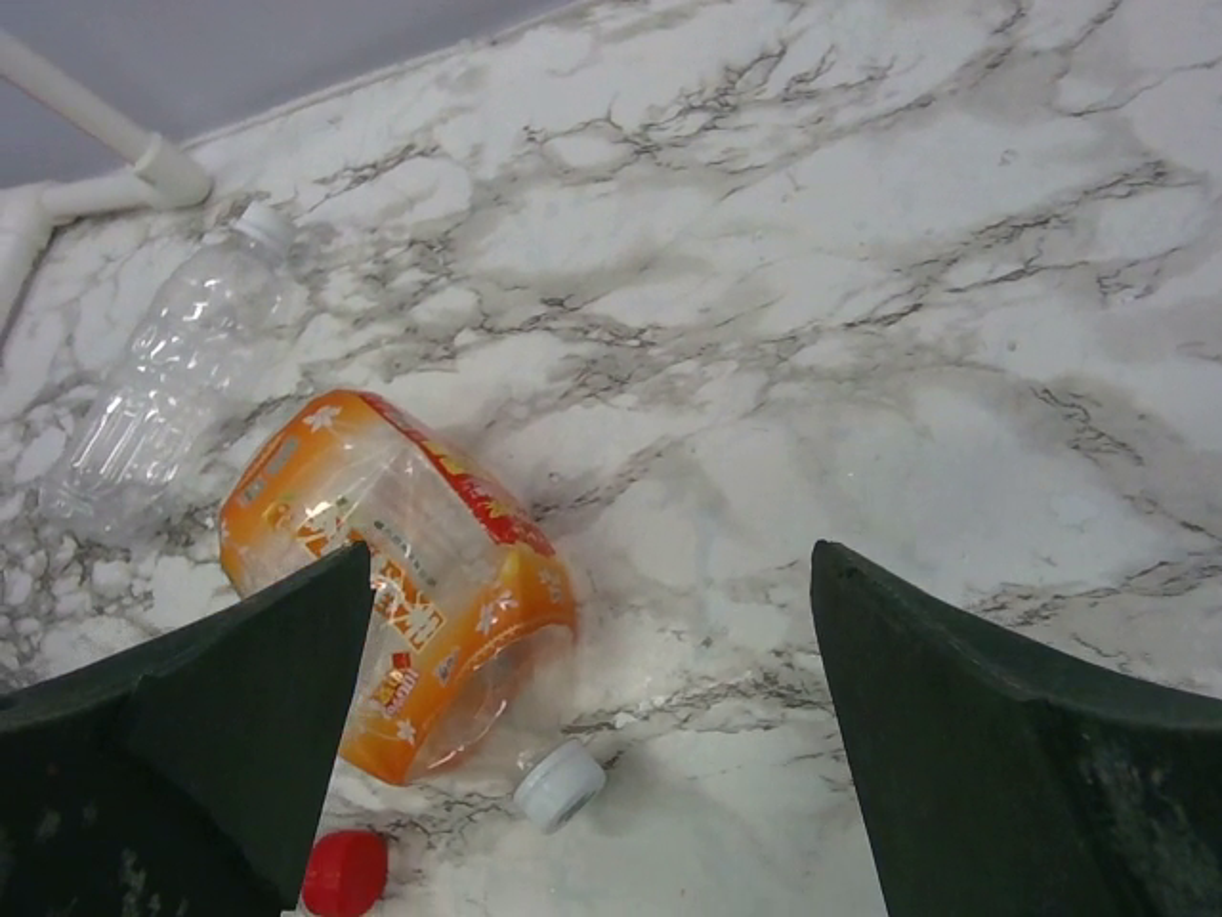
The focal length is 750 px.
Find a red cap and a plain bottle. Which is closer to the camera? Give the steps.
Red cap: at (346, 874), depth ≈ 29.0 cm
Plain bottle: at (193, 362), depth ≈ 48.5 cm
Depths: 29.0 < 48.5
Closer: red cap
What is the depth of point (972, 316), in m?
0.285
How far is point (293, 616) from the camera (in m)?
0.116
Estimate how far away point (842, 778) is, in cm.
25.3
